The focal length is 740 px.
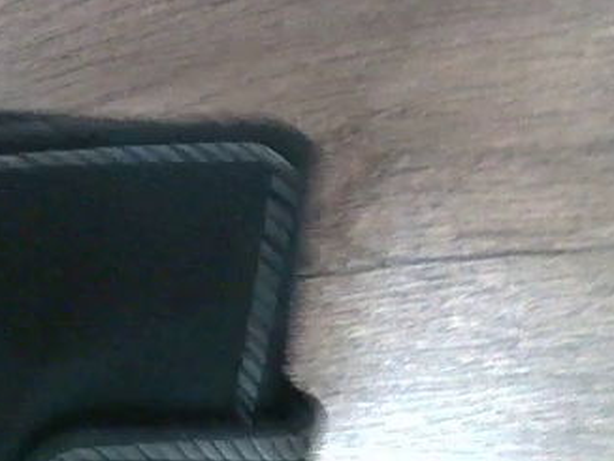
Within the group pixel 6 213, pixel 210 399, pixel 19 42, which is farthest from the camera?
pixel 19 42

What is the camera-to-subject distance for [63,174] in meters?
0.075

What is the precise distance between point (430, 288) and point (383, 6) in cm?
6.0

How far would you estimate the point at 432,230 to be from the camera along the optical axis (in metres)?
0.162

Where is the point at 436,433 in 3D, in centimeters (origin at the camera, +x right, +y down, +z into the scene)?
(2.8, 4.6, 16.9)

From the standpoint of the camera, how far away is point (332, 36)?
0.160m

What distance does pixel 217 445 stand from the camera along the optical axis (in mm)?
98

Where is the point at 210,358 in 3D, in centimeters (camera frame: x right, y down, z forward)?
(-1.3, 1.7, 9.8)

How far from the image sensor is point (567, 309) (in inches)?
6.28

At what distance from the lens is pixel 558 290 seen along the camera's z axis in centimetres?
15.9

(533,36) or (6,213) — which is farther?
(533,36)

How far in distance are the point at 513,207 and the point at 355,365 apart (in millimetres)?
49

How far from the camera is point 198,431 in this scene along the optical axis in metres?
0.097

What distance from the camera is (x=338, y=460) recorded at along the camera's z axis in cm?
17.5

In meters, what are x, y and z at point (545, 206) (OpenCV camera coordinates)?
(0.047, -0.005, 0.157)

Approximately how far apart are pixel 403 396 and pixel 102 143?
0.112 m

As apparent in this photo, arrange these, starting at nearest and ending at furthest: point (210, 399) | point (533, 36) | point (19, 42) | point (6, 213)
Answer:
point (6, 213) < point (210, 399) < point (533, 36) < point (19, 42)

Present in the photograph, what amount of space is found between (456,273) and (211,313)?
8.0cm

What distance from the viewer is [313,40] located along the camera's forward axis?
161 millimetres

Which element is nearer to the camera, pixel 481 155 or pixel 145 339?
pixel 145 339

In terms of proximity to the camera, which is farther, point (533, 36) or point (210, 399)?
point (533, 36)

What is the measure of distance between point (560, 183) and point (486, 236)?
0.68 inches

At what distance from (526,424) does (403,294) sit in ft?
0.125
